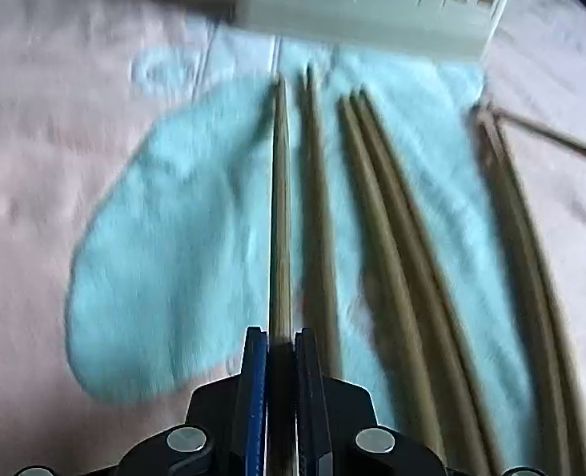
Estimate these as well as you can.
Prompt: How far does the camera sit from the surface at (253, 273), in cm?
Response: 18.3

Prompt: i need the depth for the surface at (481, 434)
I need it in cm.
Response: 15.4

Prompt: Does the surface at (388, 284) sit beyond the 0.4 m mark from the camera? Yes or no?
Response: no

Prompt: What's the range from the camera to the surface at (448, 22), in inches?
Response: 12.0

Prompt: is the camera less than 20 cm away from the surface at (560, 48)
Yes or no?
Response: no

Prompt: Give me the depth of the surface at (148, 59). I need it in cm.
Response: 26.4

